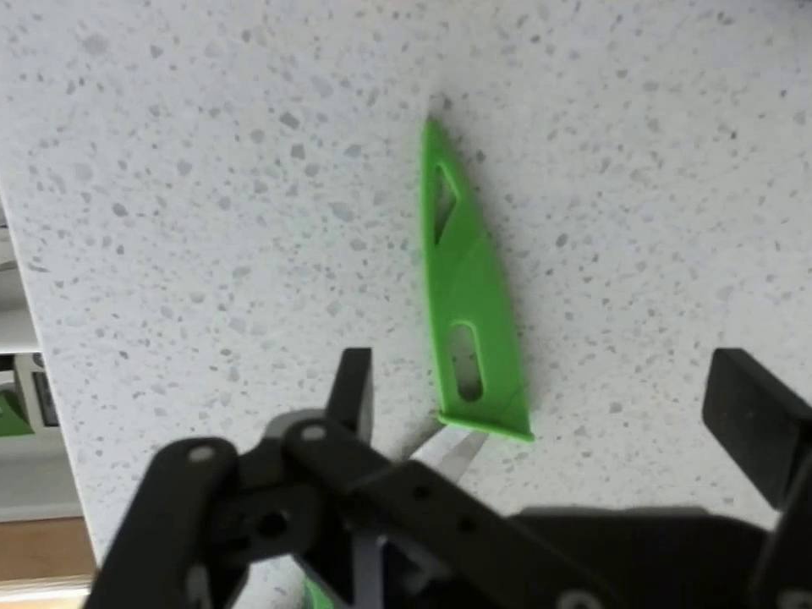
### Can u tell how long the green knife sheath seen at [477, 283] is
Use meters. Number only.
0.089

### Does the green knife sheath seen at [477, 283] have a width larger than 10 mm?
yes

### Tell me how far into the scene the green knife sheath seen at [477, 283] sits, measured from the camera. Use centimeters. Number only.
18.2

